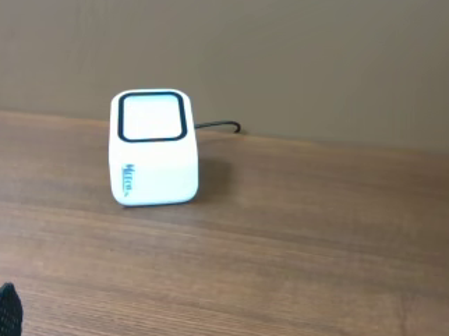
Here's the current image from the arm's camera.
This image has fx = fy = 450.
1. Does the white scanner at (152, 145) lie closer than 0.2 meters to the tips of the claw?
No.
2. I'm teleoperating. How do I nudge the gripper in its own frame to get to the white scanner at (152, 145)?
Left: 0.091 meters; down: 0.120 meters; forward: 0.346 meters.
